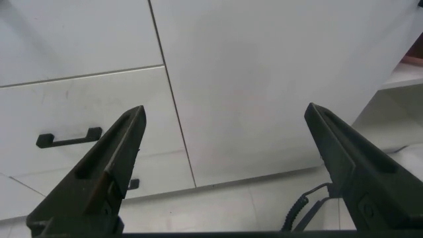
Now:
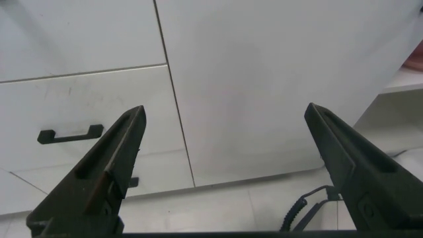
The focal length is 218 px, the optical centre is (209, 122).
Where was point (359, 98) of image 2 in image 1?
[358, 95]
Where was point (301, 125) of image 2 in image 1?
[301, 125]
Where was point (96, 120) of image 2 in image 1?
[95, 123]
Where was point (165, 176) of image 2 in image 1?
[165, 178]
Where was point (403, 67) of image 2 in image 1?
[401, 62]
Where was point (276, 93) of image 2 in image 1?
[275, 92]
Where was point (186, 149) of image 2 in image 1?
[185, 150]
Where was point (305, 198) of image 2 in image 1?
[307, 196]
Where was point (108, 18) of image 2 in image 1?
[103, 20]
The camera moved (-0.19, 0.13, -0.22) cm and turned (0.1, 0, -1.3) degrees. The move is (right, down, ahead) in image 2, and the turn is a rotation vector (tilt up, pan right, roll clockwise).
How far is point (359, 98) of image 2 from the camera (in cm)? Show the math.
In image 1: (358, 95)
Lens distortion: small
Without the rotation = (358, 95) rotated by (-0.1, 0, 1.3) degrees = (359, 99)
Shift in y = 99 - 98 = 1 px, too small to triangulate
Depth ≈ 44.8 cm
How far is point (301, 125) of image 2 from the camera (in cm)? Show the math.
In image 1: (301, 125)
Lens distortion: small
Without the rotation = (301, 125) rotated by (-0.1, 0, 1.3) degrees = (301, 127)
Shift in y = 127 - 125 = 2 px, too small to triangulate
Depth ≈ 48.7 cm
